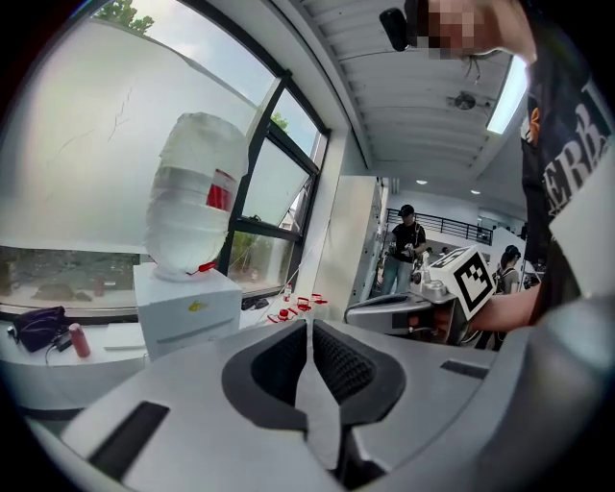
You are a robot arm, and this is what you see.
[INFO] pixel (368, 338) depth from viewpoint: 0.07 m
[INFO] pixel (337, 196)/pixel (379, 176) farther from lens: pixel (379, 176)
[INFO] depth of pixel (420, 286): 0.17 m
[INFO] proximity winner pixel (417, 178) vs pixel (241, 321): pixel (241, 321)
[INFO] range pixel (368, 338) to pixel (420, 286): 0.16 m
